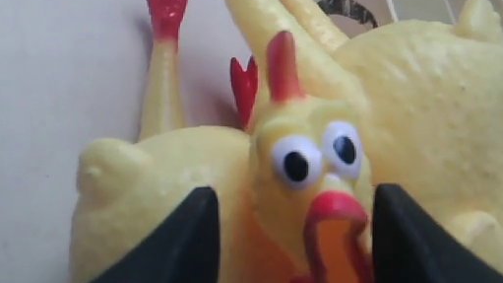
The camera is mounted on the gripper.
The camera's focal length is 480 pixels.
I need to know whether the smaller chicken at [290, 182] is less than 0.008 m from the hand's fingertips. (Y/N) N
